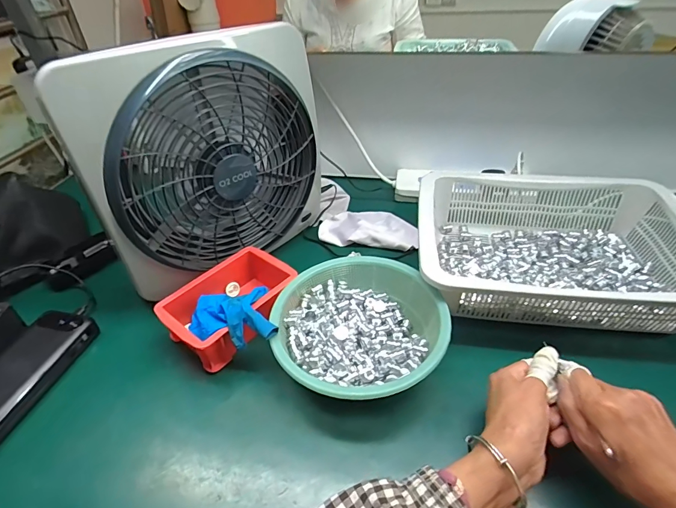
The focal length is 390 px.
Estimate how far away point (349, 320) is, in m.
0.399
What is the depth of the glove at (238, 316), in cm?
42.3
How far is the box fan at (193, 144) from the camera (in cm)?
48.7
